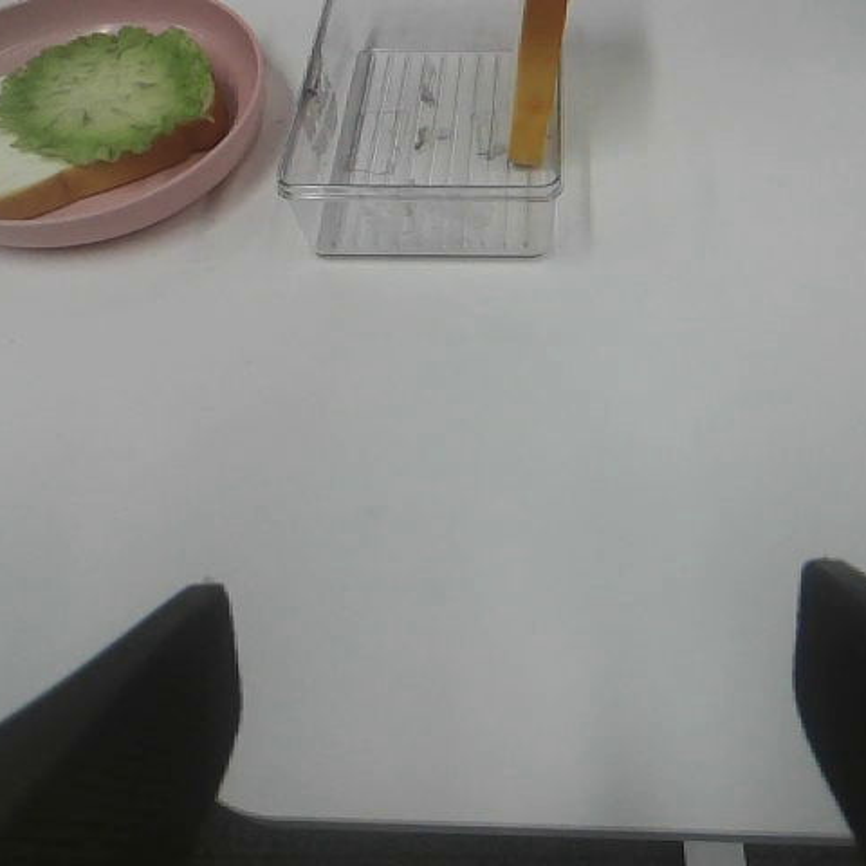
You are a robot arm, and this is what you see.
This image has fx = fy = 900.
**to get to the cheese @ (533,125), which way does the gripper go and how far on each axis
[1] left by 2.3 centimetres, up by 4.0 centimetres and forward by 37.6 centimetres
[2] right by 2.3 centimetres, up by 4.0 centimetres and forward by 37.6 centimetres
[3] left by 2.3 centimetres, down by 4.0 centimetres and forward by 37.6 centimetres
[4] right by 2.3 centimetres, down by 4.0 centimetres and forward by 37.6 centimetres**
[2] right by 2.3 centimetres, up by 4.0 centimetres and forward by 37.6 centimetres

